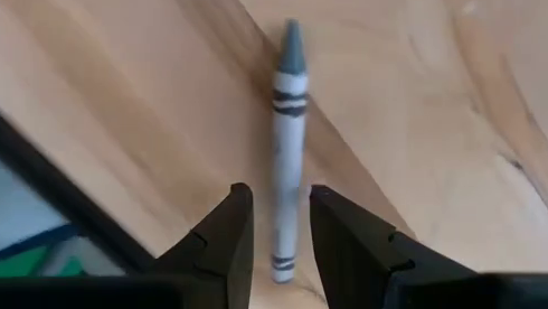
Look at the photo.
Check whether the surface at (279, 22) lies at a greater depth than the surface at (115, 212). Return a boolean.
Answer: False
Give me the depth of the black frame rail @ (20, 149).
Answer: Approximately 13 centimetres
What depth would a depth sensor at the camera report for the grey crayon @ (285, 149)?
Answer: Approximately 11 centimetres
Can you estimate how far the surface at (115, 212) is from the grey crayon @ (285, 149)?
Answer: Approximately 8 centimetres
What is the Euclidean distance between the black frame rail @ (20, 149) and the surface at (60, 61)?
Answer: Approximately 4 centimetres
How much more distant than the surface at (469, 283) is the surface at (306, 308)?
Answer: Approximately 11 centimetres
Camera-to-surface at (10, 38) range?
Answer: Approximately 11 centimetres
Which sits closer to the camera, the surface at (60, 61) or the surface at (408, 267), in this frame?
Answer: The surface at (408, 267)
